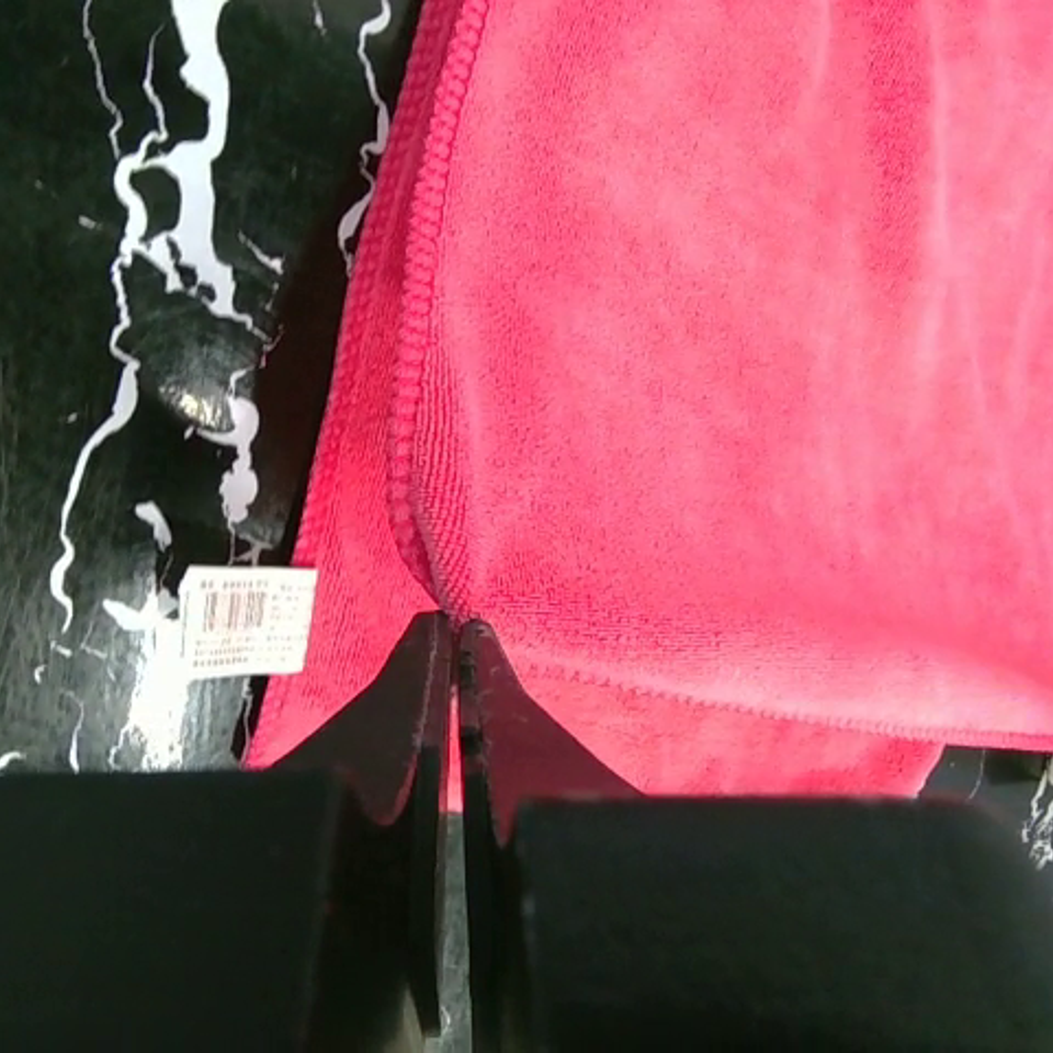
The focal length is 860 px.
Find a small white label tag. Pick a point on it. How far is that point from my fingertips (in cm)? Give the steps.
Where the fingertips would meet: pixel (457, 645), depth ≈ 14.9 cm
Small white label tag: pixel (242, 615), depth ≈ 20.4 cm
Ahead = object depth - fingertip depth = 20.4 - 14.9 = 5.5 cm
Right of the fingertips ≈ -5.2 cm
Down from the fingertips ≈ 0.0 cm
Straight-line distance = √(ahead² + right² + down²) = √(5.5² + (-5.2)² + 0.0²) = 7.6 cm
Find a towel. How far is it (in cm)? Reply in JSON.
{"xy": [740, 297], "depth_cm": 22.2}
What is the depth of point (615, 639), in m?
0.190
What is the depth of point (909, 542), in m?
0.259
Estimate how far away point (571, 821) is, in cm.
3.4
